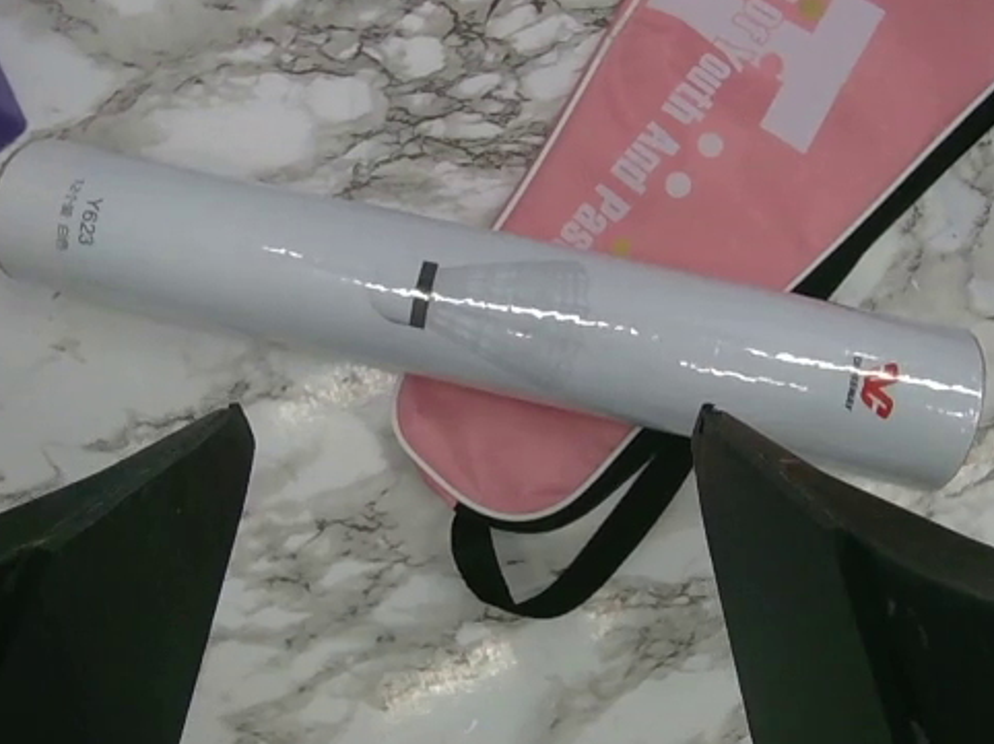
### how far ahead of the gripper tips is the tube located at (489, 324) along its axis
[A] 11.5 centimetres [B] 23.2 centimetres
A

